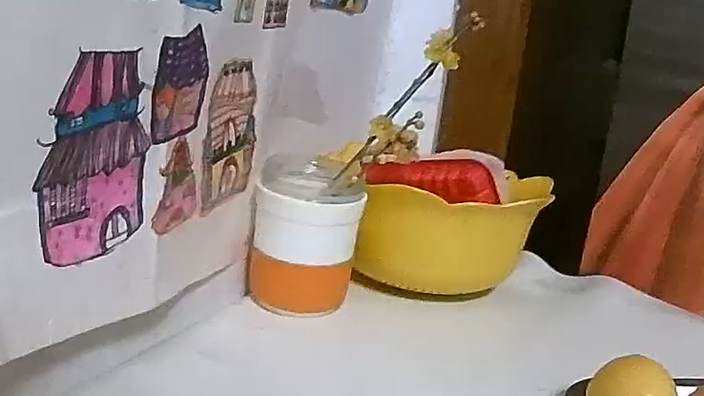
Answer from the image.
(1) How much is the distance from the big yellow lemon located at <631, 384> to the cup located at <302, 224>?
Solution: 25.1 centimeters
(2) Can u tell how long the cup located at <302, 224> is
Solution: 11.5 centimeters
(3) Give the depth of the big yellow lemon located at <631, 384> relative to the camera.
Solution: 39.5 centimeters
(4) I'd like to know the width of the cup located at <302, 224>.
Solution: 7.5 centimeters
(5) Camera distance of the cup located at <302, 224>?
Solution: 50.2 centimeters
